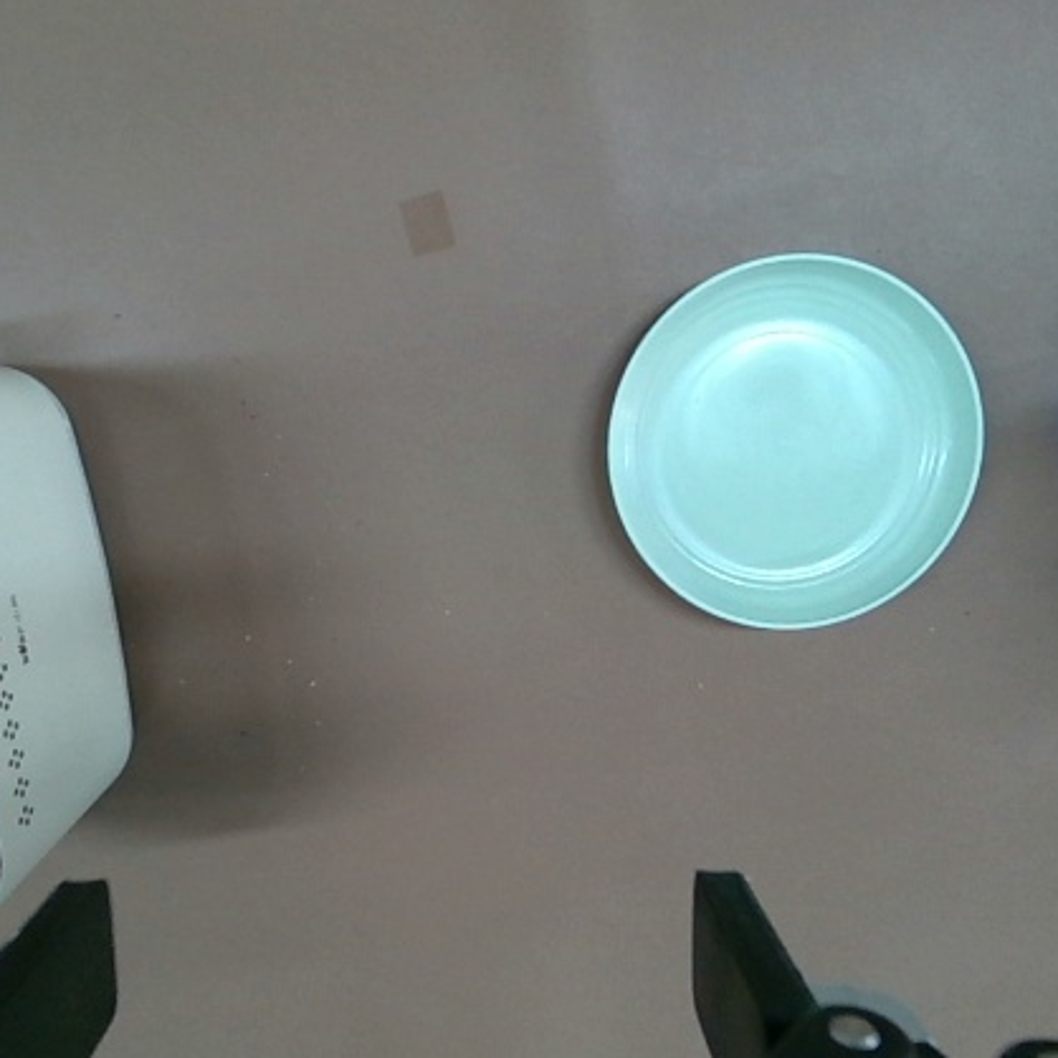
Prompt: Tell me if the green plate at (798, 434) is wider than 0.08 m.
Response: Yes.

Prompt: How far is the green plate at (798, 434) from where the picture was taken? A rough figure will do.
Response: I'd say 54 cm.

